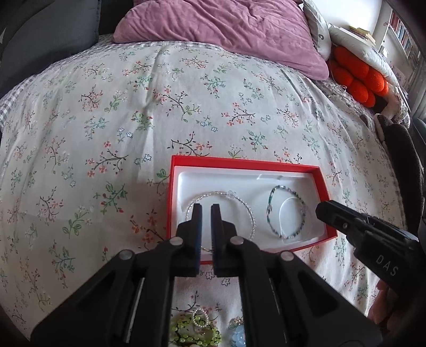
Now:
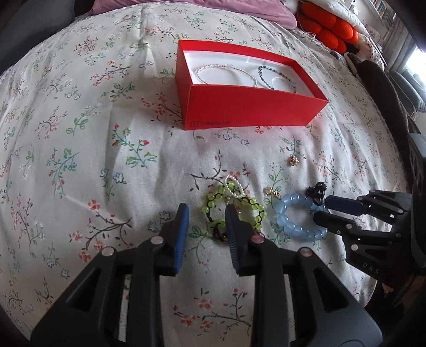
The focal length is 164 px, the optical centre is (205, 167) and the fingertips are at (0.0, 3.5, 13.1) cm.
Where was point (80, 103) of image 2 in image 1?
[75, 196]
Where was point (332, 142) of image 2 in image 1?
[332, 259]
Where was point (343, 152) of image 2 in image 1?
[338, 268]
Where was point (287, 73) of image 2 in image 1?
[303, 189]
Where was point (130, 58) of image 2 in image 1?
[128, 143]
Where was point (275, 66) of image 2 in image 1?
[292, 179]
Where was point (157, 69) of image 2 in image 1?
[154, 168]
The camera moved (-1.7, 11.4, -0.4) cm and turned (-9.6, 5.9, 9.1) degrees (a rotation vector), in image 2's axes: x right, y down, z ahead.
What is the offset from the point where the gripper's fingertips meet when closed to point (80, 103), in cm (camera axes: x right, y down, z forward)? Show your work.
Same point in image 1: (75, 196)
Lens distortion: too large to triangulate
Depth ≈ 14.2 cm
Right of the camera ≈ -14.9 cm
Down from the camera ≈ -7.6 cm
Offset = (right, down, depth) - fingertips = (-14.9, -7.6, 14.2) - (0.0, 3.5, 13.1) = (-14.9, -11.1, 1.1) cm
Would the fingertips close on that exact spot? no
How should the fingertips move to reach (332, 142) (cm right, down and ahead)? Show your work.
Same point in image 1: (332, 259)
Lens distortion: too large to triangulate
Depth ≈ 19.6 cm
Right of the camera ≈ 19.7 cm
Down from the camera ≈ -3.9 cm
Offset = (right, down, depth) - fingertips = (19.7, -3.9, 19.6) - (0.0, 3.5, 13.1) = (19.7, -7.4, 6.5) cm
Would the fingertips close on that exact spot? no
